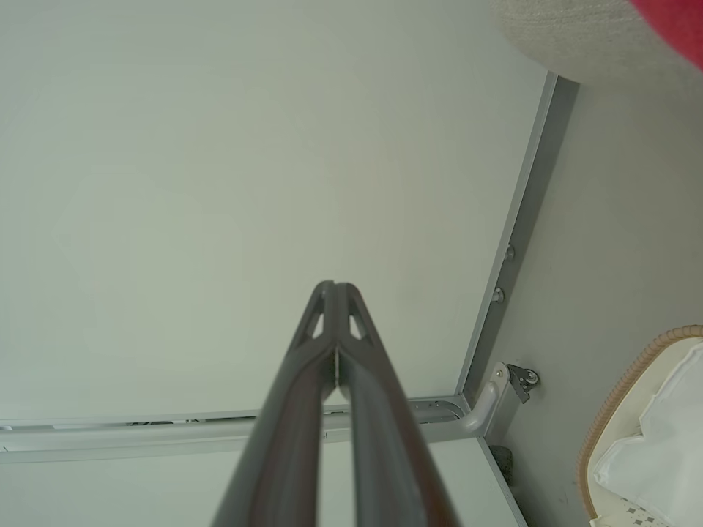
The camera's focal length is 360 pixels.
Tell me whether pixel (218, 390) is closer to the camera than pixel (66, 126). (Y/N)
N.
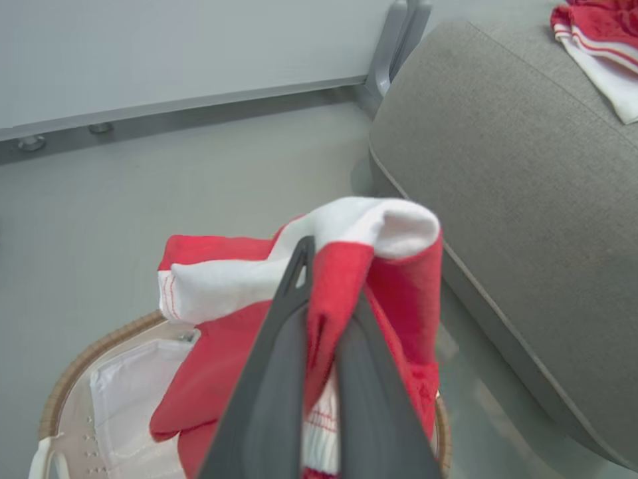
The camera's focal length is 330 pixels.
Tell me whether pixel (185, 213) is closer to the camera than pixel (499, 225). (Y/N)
N.
